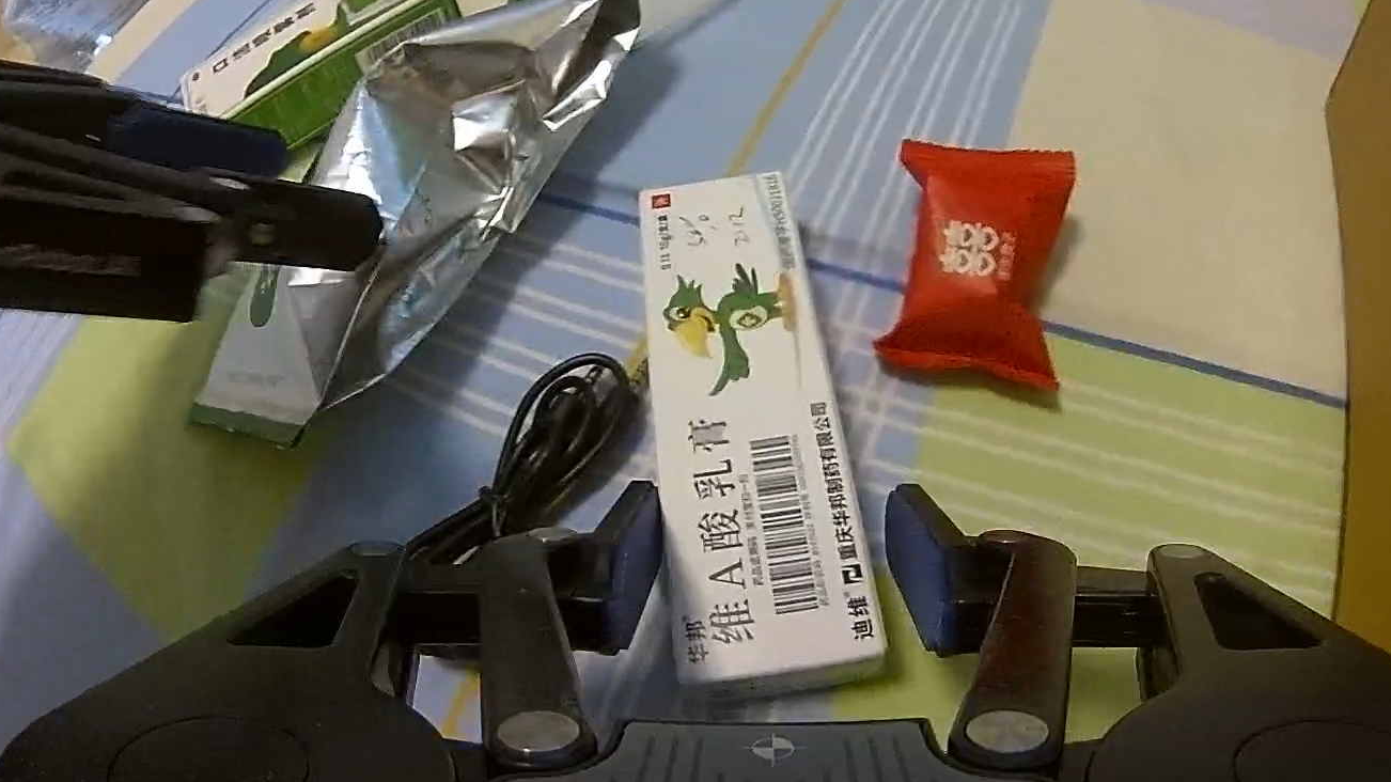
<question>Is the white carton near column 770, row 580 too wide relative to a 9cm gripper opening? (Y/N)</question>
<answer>N</answer>
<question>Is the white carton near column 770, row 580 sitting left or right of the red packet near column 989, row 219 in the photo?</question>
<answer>left</answer>
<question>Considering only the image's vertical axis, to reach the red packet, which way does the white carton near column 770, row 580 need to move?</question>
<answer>up</answer>
